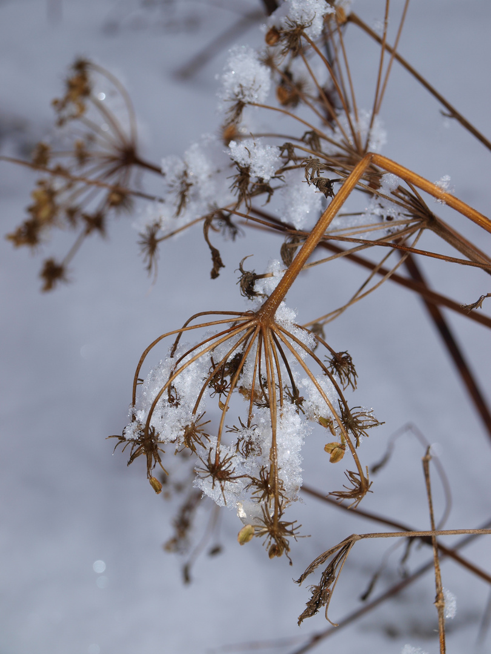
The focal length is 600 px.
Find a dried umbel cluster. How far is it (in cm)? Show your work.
Location: (265, 418)
Opposite edges: (141, 358), (367, 475)
Span in the image = √((367 - 141)² + (475 - 358)²) = 254 px
Physical span ≈ 4.7 cm
Depth = focal length × physical span / span in the image = 600 × 4.7 / 254 = 11.1 cm
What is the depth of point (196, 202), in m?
0.15
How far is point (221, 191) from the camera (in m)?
0.15
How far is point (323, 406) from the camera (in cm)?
11.3
